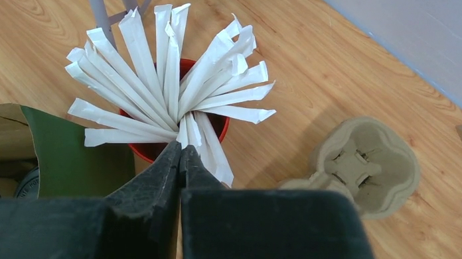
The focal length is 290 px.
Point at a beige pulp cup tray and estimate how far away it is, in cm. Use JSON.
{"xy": [359, 161], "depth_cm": 36.9}
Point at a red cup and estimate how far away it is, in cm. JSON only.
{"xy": [143, 150], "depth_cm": 28.6}
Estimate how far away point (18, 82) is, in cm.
44.0
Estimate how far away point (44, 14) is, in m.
0.464
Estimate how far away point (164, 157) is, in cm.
11.8
